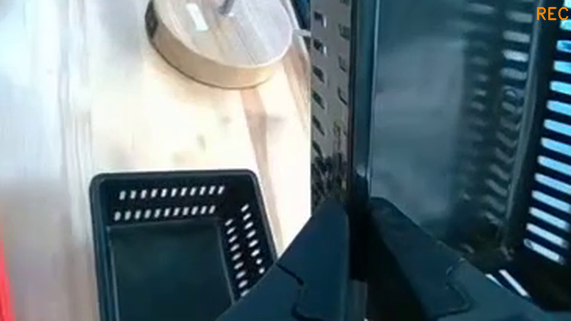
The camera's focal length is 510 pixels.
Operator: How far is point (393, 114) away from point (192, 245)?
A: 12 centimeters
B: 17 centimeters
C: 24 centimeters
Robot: C
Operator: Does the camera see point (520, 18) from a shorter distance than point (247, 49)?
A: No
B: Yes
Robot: B
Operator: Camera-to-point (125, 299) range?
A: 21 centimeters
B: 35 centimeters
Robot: B
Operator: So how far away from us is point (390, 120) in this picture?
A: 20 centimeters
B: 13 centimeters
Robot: A
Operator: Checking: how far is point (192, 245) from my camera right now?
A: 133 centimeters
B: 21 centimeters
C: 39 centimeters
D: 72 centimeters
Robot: C
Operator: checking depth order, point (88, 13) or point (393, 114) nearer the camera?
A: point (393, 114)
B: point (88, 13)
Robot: A
